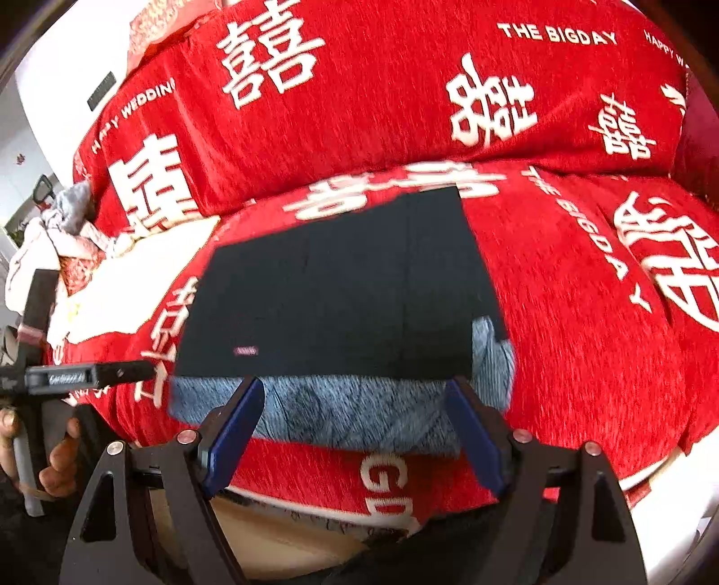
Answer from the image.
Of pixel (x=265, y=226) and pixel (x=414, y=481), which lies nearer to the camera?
pixel (x=414, y=481)
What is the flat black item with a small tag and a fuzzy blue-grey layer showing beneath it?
A folded piece of fabric
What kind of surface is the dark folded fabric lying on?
A sofa with a red cover
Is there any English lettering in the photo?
Yes, there are English words printed in white.
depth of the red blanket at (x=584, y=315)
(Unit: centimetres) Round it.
17
